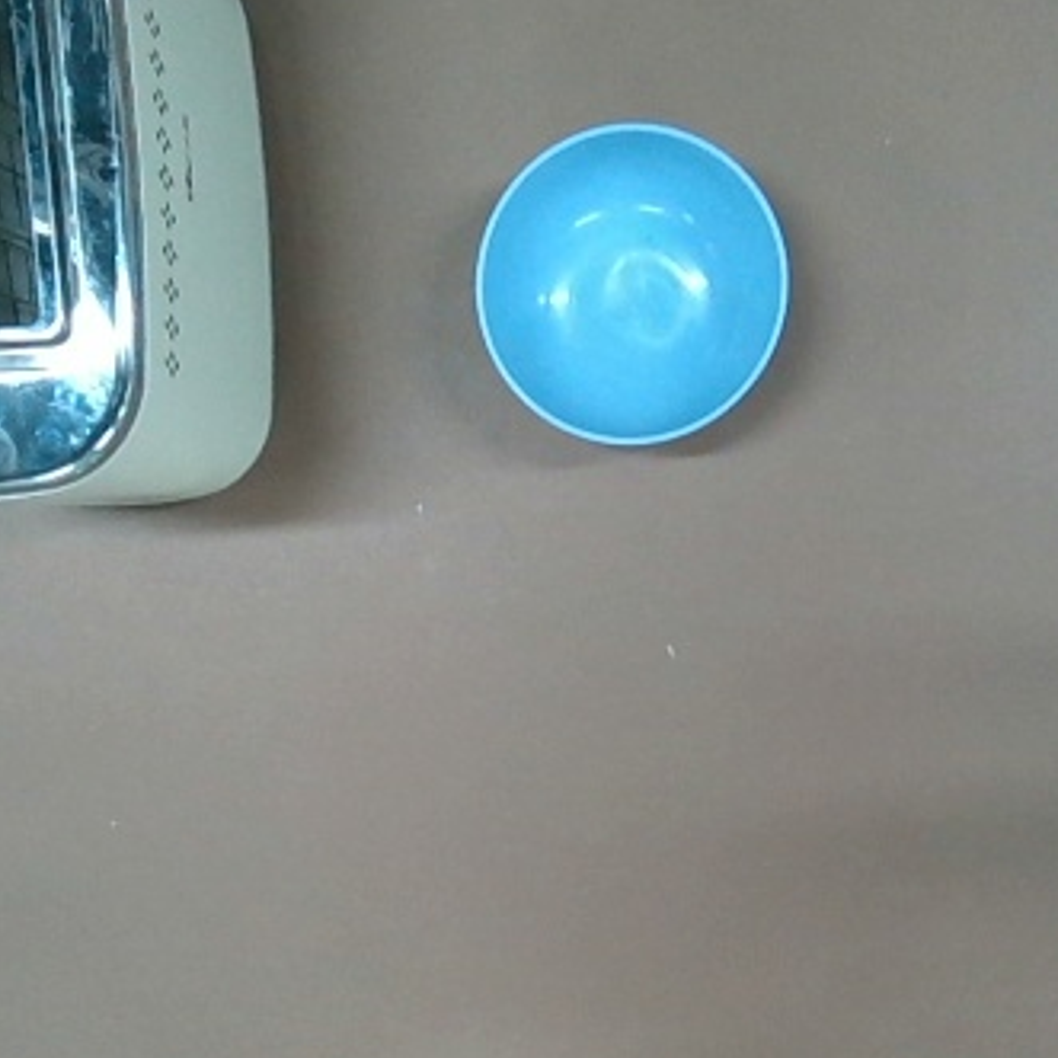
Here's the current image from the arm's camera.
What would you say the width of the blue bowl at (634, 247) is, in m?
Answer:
It's about 0.137 m across.
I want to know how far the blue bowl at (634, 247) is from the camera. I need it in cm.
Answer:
I'd estimate 56.8 cm.
